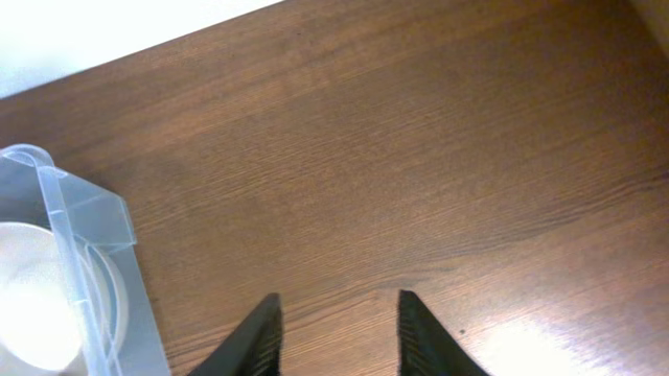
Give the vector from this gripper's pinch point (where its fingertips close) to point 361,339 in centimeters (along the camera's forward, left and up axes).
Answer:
(29.1, -3.4, -14.0)

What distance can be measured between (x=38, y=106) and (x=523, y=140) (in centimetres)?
64.6

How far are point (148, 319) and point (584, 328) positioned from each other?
19.59 inches

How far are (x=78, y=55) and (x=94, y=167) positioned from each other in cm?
15.1

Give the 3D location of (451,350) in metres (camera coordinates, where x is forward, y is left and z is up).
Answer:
(0.063, -0.023, -0.031)

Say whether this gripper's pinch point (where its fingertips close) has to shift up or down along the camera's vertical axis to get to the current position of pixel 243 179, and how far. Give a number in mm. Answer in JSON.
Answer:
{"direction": "up", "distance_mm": 45}

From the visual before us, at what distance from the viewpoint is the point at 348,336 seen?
387 mm

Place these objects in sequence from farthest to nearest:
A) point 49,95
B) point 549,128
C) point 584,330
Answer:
point 49,95, point 549,128, point 584,330

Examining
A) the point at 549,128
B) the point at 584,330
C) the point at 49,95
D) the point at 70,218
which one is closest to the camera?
the point at 70,218

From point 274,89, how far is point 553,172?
0.372 m

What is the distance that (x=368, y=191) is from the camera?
0.421m

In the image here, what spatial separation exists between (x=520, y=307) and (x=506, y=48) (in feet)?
1.098

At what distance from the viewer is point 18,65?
42.6 cm

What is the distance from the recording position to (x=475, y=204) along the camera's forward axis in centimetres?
41.4

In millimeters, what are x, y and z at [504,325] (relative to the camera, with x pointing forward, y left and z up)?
(385, -198, -159)

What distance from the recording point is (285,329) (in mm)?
390

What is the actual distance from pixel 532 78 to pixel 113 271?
1.820 ft

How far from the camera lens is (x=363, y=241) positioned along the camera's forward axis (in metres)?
0.408

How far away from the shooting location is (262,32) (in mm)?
471

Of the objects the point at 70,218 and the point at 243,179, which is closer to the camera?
the point at 70,218

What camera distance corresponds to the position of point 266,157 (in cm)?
43.3

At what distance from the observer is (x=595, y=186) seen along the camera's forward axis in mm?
415

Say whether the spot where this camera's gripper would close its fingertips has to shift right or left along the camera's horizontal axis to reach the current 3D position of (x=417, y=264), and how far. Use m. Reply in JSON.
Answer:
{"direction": "right", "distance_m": 0.102}

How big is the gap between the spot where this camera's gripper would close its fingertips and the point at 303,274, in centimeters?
31.7

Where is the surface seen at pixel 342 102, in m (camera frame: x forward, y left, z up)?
(0.446, -0.014, 0.110)

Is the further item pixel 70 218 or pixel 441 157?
pixel 441 157

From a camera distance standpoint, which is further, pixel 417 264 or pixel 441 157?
pixel 441 157
